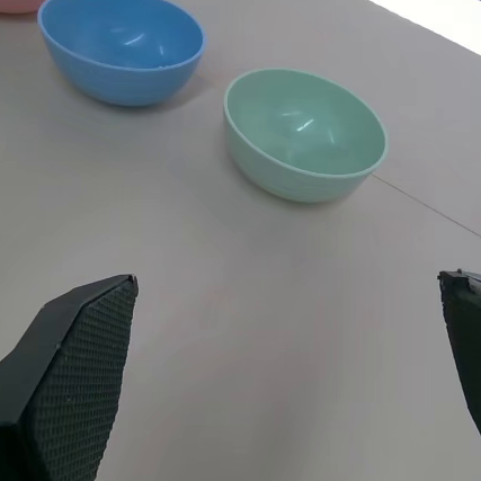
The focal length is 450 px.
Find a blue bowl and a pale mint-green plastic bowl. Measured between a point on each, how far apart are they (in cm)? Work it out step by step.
Blue bowl: pixel (125, 45), depth ≈ 39.4 cm
Pale mint-green plastic bowl: pixel (305, 139), depth ≈ 38.1 cm
Difference in the image plane ≈ 18.1 cm
Depth difference = 39.4 - 38.1 = 1.3 cm
Total distance = √(difference in the image plane² + depth difference²) = √(18.1² + 1.3²) = 18.1 cm
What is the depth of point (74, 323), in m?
0.072
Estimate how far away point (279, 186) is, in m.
0.320
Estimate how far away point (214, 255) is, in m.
0.301
